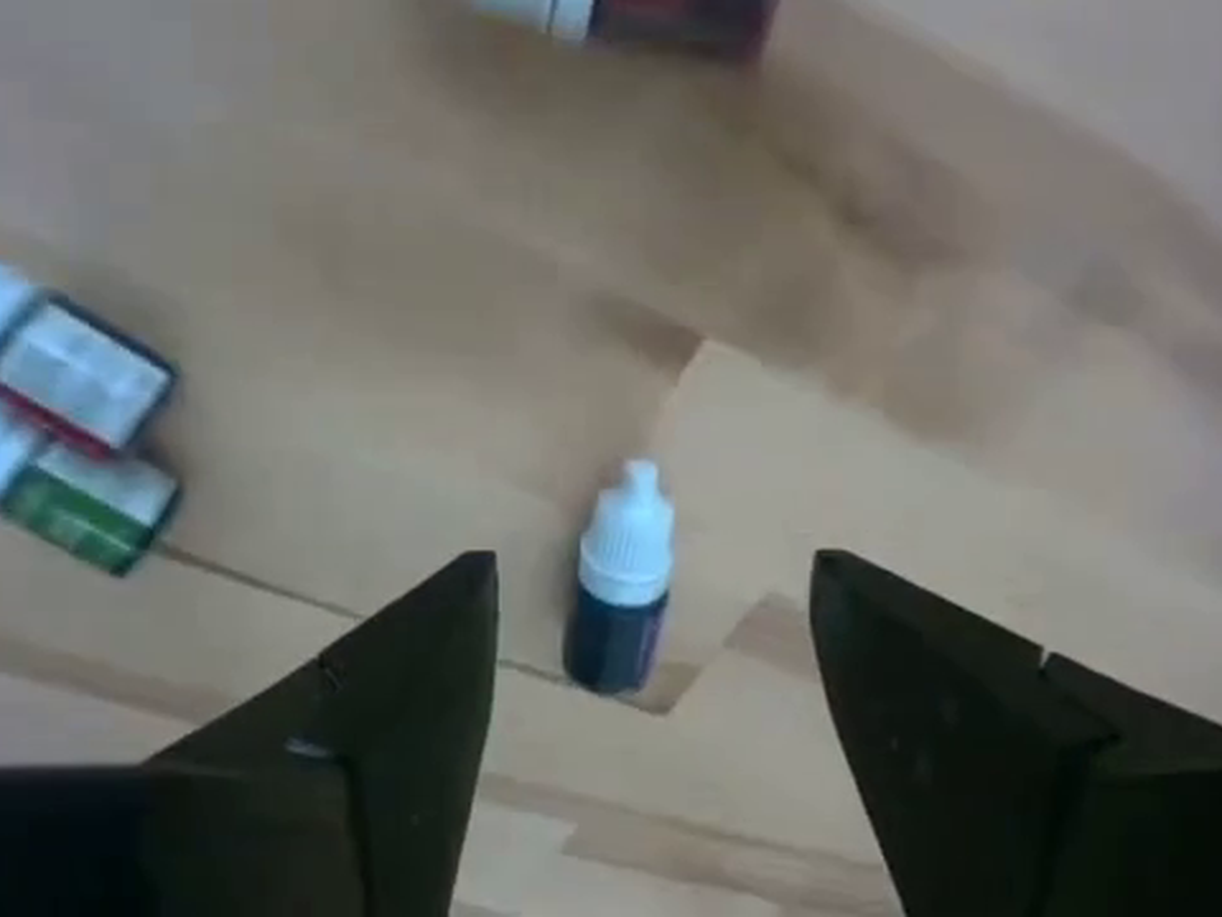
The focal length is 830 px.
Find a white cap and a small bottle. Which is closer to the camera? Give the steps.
White cap: pixel (625, 571), depth ≈ 15.9 cm
Small bottle: pixel (92, 505), depth ≈ 13.7 cm
Compare the depths: 13.7 < 15.9
Closer to the camera: small bottle
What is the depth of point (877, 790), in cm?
9.7
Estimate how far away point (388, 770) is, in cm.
6.4
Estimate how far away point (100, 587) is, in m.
0.16
